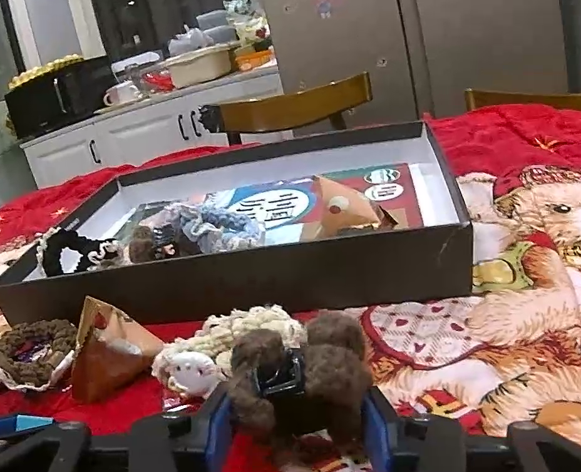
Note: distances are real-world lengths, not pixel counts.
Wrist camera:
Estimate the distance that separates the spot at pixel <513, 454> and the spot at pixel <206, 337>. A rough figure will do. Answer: Around 16 centimeters.
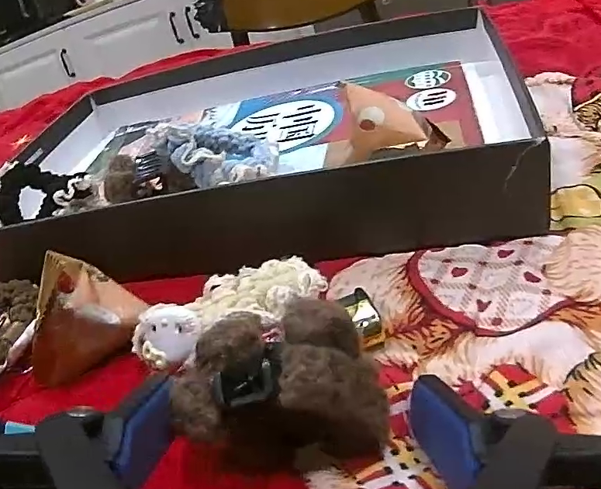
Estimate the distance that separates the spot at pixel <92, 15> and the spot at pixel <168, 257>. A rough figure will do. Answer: Around 186 centimeters.
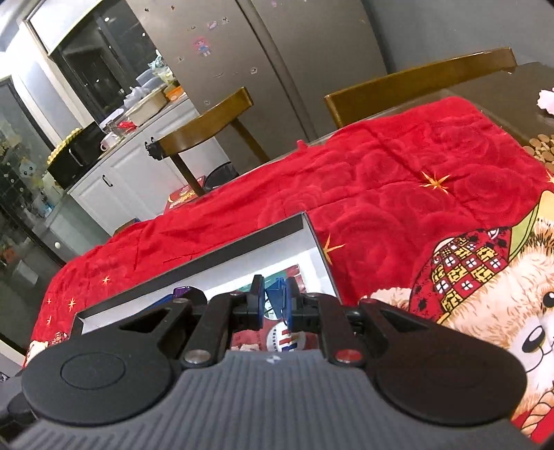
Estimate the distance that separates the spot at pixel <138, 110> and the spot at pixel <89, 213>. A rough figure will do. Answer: Around 98 centimeters.
